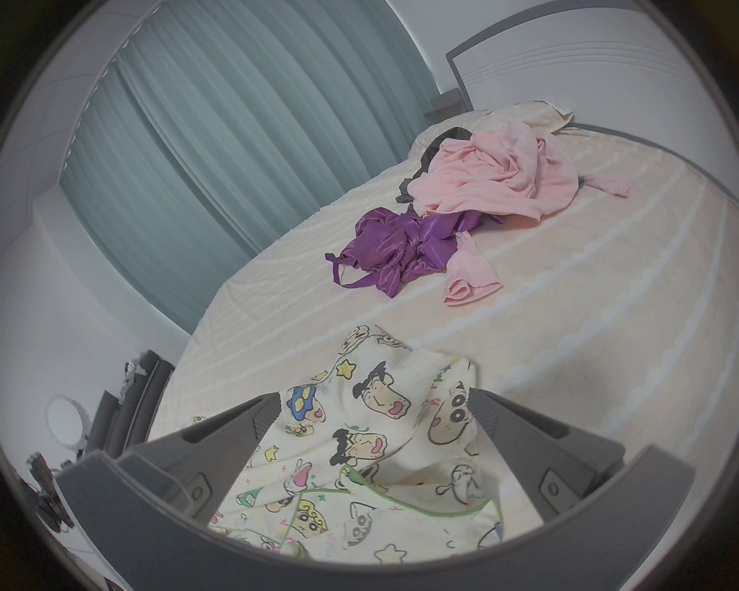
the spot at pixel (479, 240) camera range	27.2 cm.
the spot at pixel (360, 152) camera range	112.8 cm.
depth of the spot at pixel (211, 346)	57.3 cm.
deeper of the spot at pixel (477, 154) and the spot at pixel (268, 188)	The spot at pixel (268, 188).
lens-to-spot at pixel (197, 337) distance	78.1 cm.
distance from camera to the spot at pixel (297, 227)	103.6 cm.
